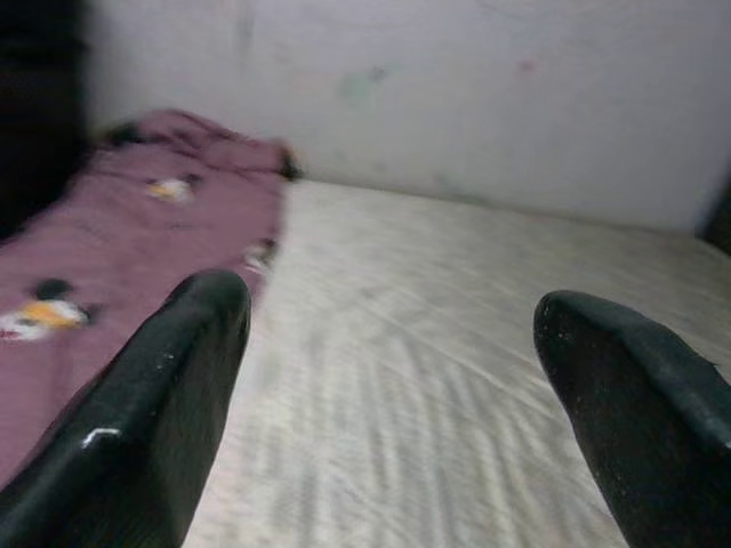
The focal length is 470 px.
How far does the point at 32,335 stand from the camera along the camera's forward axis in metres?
0.590

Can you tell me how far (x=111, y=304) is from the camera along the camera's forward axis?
653 millimetres

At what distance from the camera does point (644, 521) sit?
0.222ft

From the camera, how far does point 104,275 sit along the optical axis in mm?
727

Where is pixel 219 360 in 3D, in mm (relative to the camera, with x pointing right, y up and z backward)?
(-27, -16, -84)

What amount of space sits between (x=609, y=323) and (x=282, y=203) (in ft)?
3.354

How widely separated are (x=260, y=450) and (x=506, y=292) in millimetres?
588

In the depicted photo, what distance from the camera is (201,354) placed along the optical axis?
2.87 inches

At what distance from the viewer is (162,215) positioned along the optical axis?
0.894 m

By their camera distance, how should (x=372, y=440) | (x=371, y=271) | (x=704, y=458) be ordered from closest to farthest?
(x=704, y=458), (x=372, y=440), (x=371, y=271)

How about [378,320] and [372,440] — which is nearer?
[372,440]

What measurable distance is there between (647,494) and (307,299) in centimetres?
73.4

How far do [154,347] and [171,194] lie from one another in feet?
3.250

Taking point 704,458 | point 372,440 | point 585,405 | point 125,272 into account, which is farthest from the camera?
point 125,272

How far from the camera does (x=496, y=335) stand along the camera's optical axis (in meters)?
0.783

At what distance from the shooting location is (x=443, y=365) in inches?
27.22

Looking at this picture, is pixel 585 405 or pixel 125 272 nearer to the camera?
pixel 585 405

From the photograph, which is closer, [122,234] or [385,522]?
[385,522]

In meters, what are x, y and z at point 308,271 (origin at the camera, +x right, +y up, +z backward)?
(-0.112, 0.004, -0.866)

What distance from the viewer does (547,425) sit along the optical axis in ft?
2.032

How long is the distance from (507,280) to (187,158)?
0.810 metres

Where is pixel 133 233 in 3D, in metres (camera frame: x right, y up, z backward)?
(-0.429, 0.073, -0.835)

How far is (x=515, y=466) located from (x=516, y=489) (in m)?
0.032
